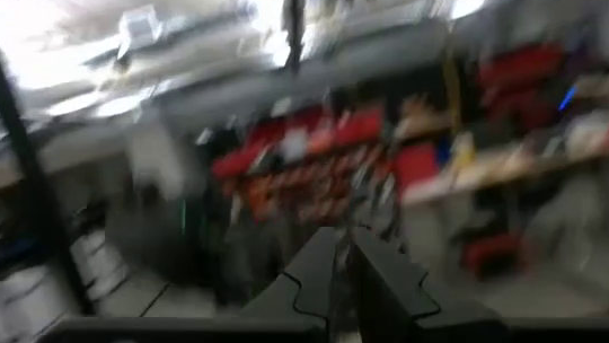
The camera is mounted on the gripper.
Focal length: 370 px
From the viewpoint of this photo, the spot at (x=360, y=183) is 242 cm away.
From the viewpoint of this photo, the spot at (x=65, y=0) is 329 cm away.
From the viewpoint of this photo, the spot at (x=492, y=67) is 419 cm away.
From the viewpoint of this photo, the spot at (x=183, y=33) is 397 cm away.
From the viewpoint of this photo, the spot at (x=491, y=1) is 413 cm away.
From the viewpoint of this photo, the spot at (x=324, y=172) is 244 cm away.
